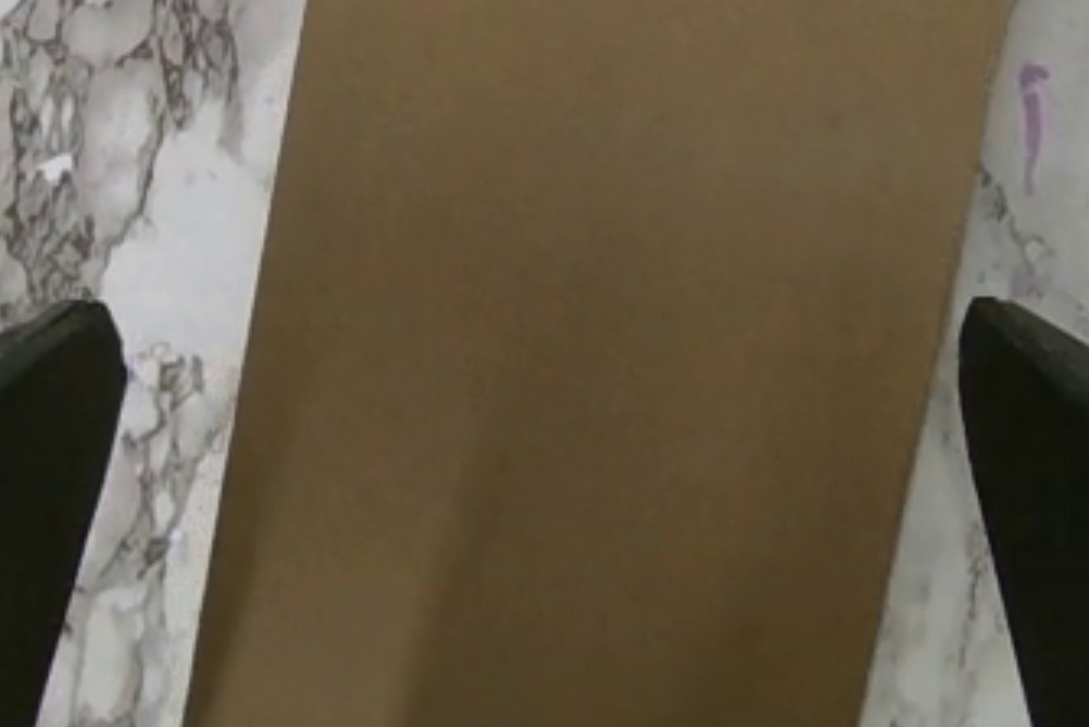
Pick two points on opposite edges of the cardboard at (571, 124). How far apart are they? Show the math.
Physical size ≈ 5.9 cm
Endpoints: (297, 72), (966, 201)
Size in pixels = sqrt((966 - 297)^2 + (201 - 72)^2) = 681 px
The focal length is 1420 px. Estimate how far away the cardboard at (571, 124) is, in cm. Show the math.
Depth = focal length * physical size / size in pixels = 1420 * 5.9 / 681 = 12.3 cm
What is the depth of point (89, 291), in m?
0.333
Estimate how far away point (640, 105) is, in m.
0.118
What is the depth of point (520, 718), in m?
0.122
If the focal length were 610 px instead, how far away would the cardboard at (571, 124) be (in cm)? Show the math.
Depth = focal length * physical size / size in pixels = 610 * 5.9 / 681 = 5.3 cm
